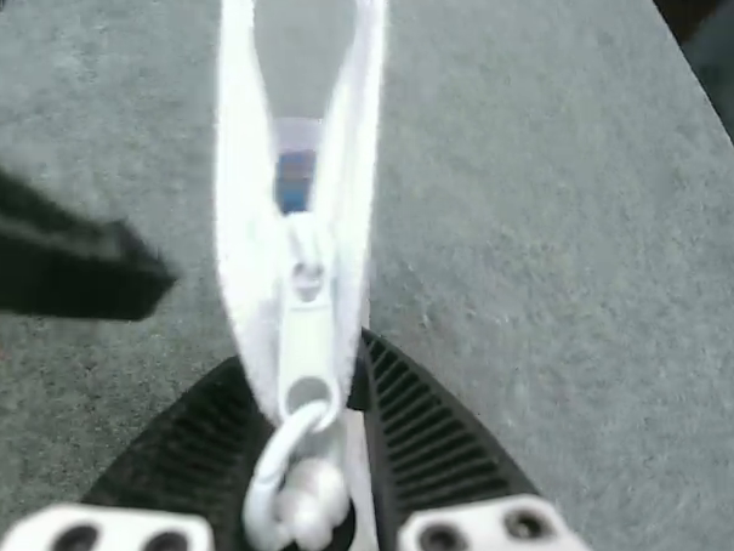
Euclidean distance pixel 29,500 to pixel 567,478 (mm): 280
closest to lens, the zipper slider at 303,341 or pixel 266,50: zipper slider at 303,341
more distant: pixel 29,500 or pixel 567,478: pixel 567,478
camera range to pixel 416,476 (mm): 89
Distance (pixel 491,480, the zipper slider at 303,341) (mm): 42
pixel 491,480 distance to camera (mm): 88
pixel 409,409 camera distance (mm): 105
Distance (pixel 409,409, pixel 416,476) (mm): 17
